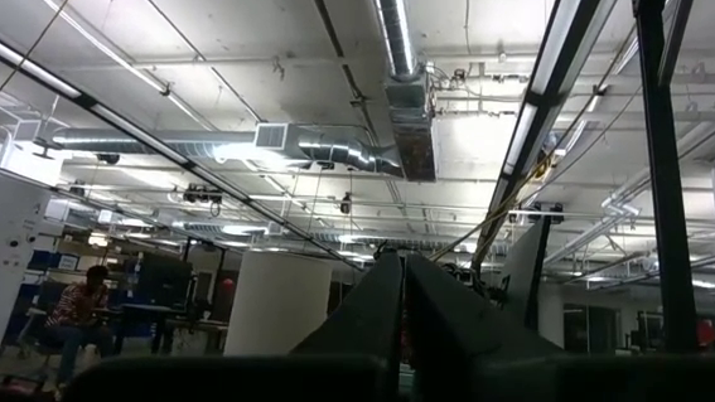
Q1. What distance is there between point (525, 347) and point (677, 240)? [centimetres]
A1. 79.4 centimetres

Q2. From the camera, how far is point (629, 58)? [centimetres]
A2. 256.5 centimetres

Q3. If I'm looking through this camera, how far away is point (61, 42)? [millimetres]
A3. 3131 millimetres

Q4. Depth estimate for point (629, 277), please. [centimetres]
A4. 473.0 centimetres

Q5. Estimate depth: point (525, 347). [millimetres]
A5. 58 millimetres

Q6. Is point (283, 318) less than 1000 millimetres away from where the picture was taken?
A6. yes

